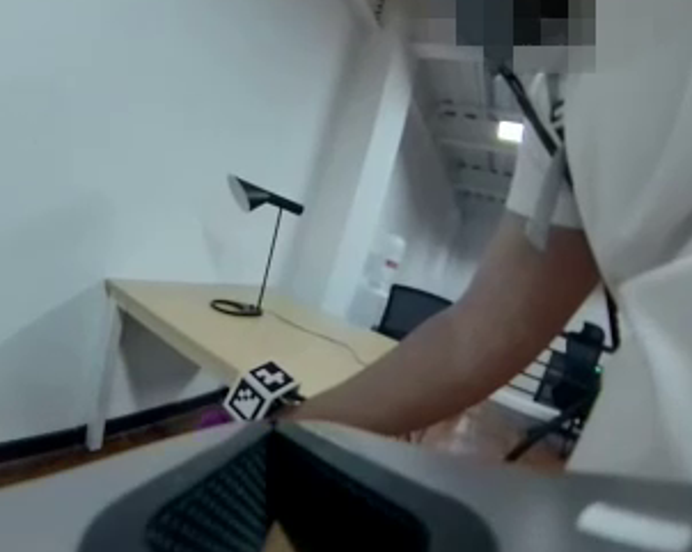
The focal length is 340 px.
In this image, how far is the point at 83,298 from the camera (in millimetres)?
958

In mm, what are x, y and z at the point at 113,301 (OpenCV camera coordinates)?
(-795, 101, 1016)

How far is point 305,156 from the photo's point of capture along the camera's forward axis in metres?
1.92

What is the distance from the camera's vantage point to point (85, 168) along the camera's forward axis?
83.4 centimetres

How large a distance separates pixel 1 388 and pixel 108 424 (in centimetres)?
52.8

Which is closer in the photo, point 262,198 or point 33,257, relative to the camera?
point 33,257

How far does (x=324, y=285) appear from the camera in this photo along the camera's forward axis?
2.15 meters

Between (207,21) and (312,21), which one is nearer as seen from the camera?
(207,21)

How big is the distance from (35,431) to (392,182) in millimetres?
3325

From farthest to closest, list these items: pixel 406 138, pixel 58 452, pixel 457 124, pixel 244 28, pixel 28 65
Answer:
pixel 457 124, pixel 406 138, pixel 244 28, pixel 58 452, pixel 28 65

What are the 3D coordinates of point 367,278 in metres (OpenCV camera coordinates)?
(0.178, 0.019, 2.866)

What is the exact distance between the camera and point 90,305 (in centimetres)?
98.9

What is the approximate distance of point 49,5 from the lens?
1.814 ft

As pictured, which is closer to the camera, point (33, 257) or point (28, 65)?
point (28, 65)

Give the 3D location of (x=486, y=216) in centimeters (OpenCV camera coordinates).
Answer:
(214.8, -86.7, 528.0)

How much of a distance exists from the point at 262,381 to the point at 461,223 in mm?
5347

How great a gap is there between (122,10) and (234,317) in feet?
3.66

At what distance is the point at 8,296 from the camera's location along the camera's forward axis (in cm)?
71.3

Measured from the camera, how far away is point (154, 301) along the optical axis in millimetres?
995

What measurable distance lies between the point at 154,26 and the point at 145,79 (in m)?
0.19

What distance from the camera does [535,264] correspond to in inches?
11.61

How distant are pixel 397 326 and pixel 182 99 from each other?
1.95 metres

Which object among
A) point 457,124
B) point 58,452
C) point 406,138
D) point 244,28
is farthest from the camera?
point 457,124
